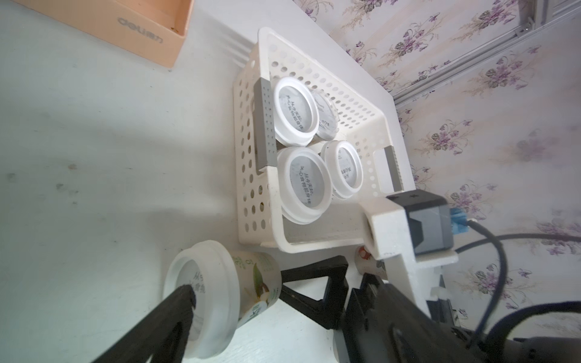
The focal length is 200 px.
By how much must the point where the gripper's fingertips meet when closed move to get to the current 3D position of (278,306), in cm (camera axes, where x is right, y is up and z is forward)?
(-1.0, -8.5, 13.6)

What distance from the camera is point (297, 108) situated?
226 millimetres

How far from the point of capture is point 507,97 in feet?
2.05

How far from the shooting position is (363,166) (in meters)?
0.40

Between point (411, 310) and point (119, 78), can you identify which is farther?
point (119, 78)

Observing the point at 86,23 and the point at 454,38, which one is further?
the point at 454,38

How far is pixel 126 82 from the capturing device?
0.18 meters

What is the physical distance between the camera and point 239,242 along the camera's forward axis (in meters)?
0.22

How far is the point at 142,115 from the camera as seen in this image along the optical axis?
7.32 inches

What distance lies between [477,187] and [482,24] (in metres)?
0.45

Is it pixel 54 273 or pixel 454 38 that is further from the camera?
pixel 454 38

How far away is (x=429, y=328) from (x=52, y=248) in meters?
0.21

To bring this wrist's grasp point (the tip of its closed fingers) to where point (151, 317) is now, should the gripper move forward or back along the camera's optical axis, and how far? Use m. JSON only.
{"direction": "back", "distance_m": 0.023}

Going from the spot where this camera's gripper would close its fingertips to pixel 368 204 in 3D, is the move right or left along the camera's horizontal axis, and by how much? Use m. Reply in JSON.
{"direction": "right", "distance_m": 0.055}

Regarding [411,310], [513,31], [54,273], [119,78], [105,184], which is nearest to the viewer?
[411,310]

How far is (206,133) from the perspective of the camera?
8.82 inches

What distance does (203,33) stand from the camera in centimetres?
25.6

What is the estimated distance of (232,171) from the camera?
0.768 ft

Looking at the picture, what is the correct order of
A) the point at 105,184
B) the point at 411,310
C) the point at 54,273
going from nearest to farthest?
the point at 411,310, the point at 54,273, the point at 105,184

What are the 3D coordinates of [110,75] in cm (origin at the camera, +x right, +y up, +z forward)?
(-15.3, 8.4, 17.7)

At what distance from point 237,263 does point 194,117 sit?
15.2cm

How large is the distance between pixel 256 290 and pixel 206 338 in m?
0.05

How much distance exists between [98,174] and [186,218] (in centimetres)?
7.2

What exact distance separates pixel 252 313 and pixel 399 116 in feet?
3.01

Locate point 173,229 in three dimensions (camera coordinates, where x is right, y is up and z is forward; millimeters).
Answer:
(-100, -42, 180)

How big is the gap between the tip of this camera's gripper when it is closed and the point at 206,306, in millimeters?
58

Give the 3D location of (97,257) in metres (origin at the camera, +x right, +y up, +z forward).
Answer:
(-0.134, -0.052, 0.144)
